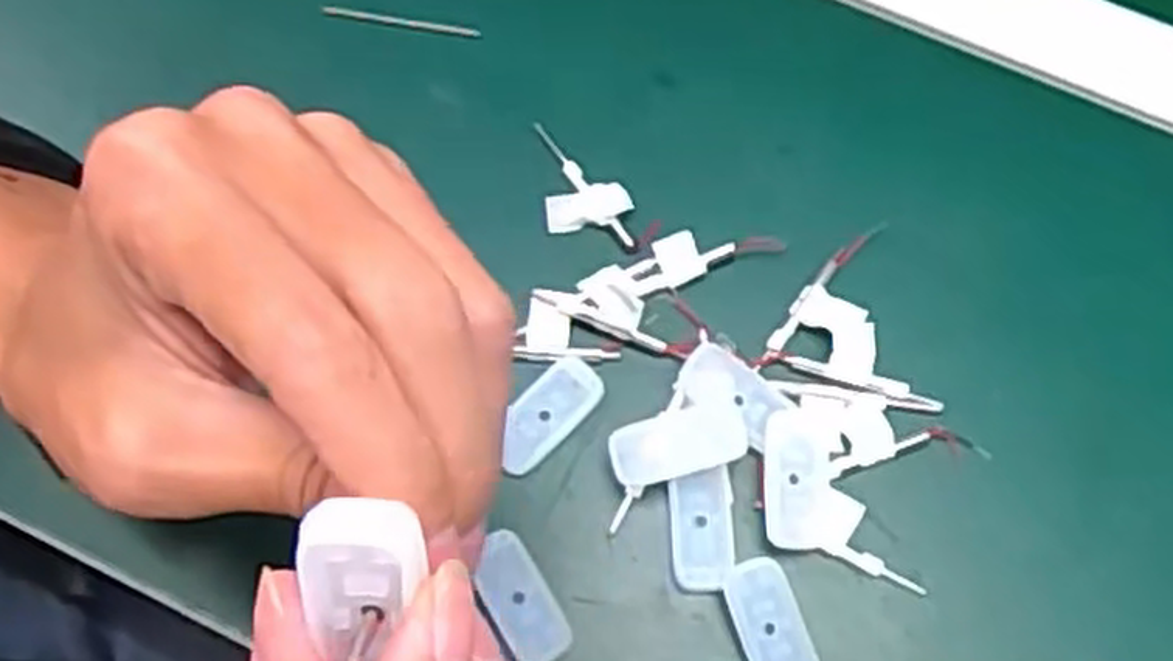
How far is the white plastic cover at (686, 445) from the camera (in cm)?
38.3
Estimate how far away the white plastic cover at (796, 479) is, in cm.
38.6
